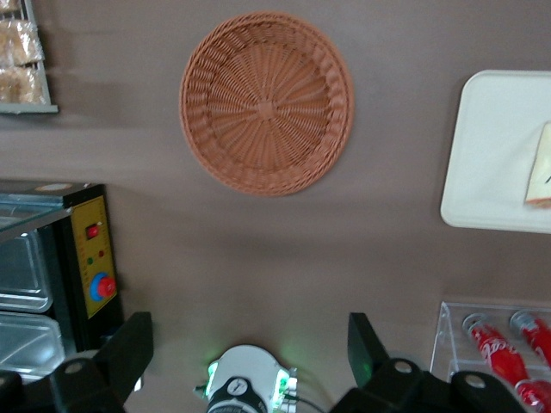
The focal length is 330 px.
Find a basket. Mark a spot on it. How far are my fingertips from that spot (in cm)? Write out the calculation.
Where the fingertips would meet: pixel (253, 317), depth ≈ 16.3 cm
Basket: pixel (267, 92), depth ≈ 58.7 cm
Forward = object depth - fingertip depth = 58.7 - 16.3 = 42.4 cm
Right of the fingertips ≈ -0.7 cm
Down from the fingertips ≈ -26.1 cm
Total distance = sqrt(forward^2 + right^2 + down^2) = sqrt(42.4^2 + (-0.7)^2 + (-26.1)^2) = 49.8 cm
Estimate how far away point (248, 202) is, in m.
0.66
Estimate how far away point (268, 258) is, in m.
0.69
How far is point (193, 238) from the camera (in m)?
0.70
